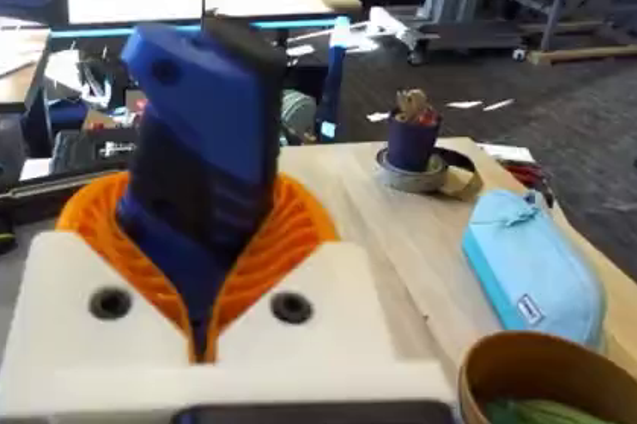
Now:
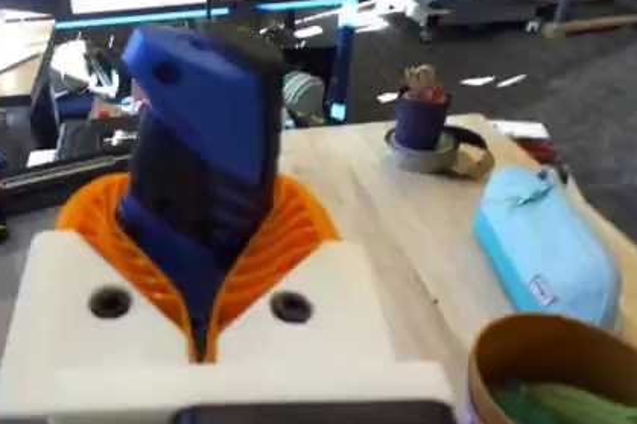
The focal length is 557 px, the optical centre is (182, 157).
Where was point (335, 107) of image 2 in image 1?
[325, 125]
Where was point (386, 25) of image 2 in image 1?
[377, 47]
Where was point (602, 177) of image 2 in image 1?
[586, 201]
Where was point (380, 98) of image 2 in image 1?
[370, 117]
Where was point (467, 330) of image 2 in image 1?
[457, 347]
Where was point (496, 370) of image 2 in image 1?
[485, 385]
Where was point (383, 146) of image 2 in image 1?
[375, 165]
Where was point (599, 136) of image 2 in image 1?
[582, 162]
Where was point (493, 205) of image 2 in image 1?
[481, 226]
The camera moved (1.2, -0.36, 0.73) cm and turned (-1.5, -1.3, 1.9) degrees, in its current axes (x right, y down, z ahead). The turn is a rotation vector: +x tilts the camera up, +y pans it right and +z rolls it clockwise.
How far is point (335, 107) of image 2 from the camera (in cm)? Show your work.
In image 1: (325, 125)
Lens distortion: small
With the camera's turn undone = (325, 125) rotated by (1.5, 1.3, -1.9) degrees = (337, 105)
Parallax in x = 337 - 335 = 2 px, too small to triangulate
Estimated depth: about 258.1 cm
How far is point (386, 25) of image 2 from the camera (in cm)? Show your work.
In image 1: (377, 47)
Lens distortion: small
With the camera's turn undone = (377, 47) rotated by (1.5, 1.3, -1.9) degrees = (388, 24)
Parallax in x = 388 - 386 = 2 px, too small to triangulate
Estimated depth: about 422.6 cm
